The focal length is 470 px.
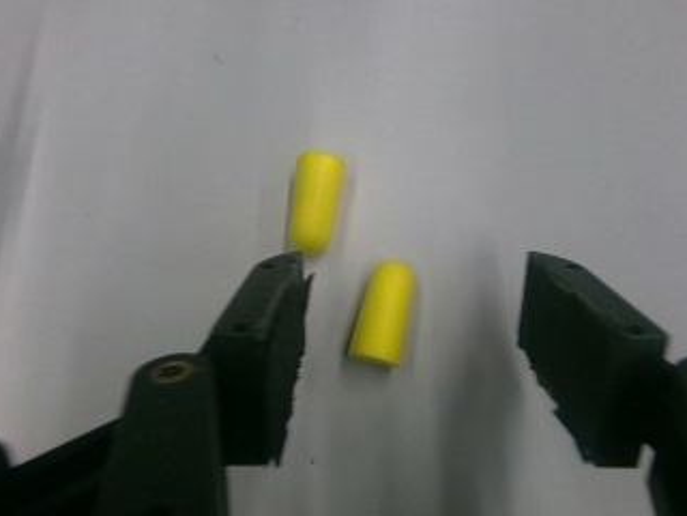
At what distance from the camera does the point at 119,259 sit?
0.127 m

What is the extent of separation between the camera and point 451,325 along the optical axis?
0.117 metres

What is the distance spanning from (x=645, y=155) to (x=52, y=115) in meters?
0.169

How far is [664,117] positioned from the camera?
12.7 cm

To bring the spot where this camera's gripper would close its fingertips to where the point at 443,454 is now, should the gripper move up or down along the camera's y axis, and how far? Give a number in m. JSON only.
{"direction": "down", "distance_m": 0.040}

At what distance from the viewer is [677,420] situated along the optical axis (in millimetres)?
59

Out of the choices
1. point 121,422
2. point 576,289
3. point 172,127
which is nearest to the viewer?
point 121,422

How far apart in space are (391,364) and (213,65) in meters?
0.100

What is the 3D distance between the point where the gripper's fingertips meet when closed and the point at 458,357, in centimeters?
2.1

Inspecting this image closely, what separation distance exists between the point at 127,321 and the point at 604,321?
0.109 metres

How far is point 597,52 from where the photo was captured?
133 millimetres

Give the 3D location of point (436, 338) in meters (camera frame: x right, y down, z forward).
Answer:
(0.024, 0.020, 0.116)

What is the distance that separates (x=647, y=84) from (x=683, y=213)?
4.0cm

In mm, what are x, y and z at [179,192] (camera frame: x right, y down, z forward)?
(-45, -18, 130)

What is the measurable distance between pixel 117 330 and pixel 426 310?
0.079m

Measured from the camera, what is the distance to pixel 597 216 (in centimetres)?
12.2

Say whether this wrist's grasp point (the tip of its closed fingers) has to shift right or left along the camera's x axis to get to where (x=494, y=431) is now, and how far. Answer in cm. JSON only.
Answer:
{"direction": "right", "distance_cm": 2.0}

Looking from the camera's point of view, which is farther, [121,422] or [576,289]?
[576,289]

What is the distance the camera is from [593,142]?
12.7 cm

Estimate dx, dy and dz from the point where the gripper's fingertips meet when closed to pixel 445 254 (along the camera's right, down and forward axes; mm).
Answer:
(10, -8, 9)

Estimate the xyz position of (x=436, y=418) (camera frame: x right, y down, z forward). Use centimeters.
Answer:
(2.3, 3.9, 11.2)

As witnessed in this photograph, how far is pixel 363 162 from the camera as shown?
0.129 m

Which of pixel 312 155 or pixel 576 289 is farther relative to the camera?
pixel 312 155

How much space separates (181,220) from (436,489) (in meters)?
0.094

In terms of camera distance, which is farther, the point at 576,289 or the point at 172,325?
the point at 172,325

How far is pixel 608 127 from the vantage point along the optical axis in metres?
0.128

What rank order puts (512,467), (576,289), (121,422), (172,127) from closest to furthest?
(121,422) → (576,289) → (512,467) → (172,127)
